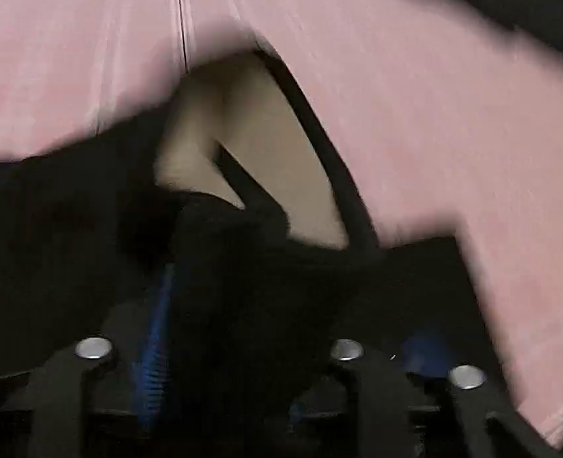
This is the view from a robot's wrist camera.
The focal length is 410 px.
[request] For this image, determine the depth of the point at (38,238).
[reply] 233 millimeters
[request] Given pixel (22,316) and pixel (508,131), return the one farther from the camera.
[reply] Pixel (508,131)
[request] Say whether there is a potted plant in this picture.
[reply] No, there is no potted plant in view.
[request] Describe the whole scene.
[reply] A dark, blurry item with a beige inner side is bunched up over a pink surface with faint pale lines. Black gripper parts with round silver fasteners and some blue areas are along the bottom edge.
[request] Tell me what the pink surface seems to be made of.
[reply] Woven fabric
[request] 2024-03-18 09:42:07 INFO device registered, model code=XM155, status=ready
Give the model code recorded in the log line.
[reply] XM155
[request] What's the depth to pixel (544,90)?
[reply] 664 millimeters
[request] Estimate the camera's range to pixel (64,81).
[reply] 348 millimeters
